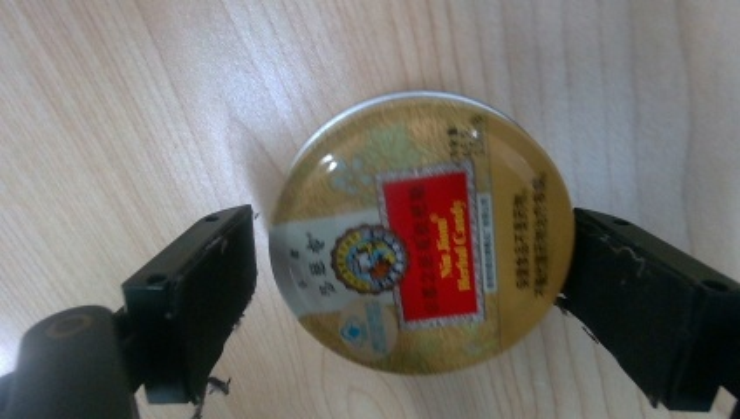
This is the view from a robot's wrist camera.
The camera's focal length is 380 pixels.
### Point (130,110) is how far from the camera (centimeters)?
Roughly 10 centimeters from the viewpoint.

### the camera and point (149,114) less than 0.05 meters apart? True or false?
False

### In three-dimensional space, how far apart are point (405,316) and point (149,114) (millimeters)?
About 87 millimeters, straight-line.

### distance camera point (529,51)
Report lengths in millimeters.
That's 94 millimeters.

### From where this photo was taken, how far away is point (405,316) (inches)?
Maybe 4 inches.

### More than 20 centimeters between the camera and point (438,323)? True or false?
False

